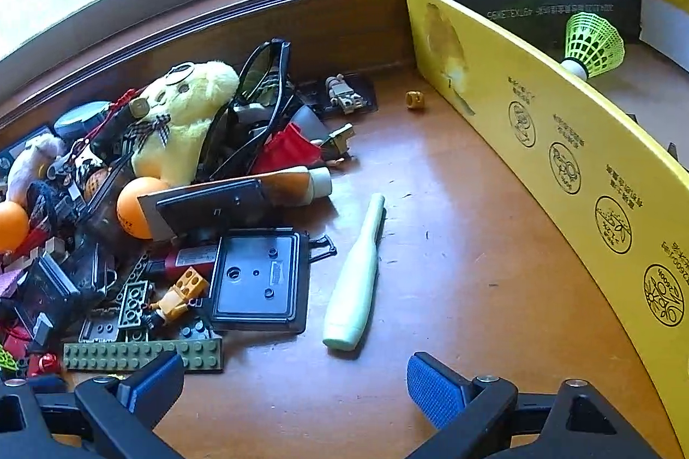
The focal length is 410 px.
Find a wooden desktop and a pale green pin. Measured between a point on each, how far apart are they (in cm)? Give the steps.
Wooden desktop: at (453, 264), depth: about 20.3 cm
Pale green pin: at (354, 280), depth: about 19.9 cm
Offset in the image plane: about 5.4 cm
Depth offset = 20.3 - 19.9 = 0.4 cm
Distance = sqrt(offset in the image plane^2 + depth offset^2) = sqrt(5.4^2 + 0.4^2) = 5.4 cm
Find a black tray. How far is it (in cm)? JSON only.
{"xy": [258, 283], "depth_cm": 21.3}
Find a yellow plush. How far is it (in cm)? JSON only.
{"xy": [185, 116], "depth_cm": 24.7}
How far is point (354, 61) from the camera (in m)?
0.338
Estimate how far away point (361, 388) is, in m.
0.174
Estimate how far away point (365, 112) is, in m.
0.307
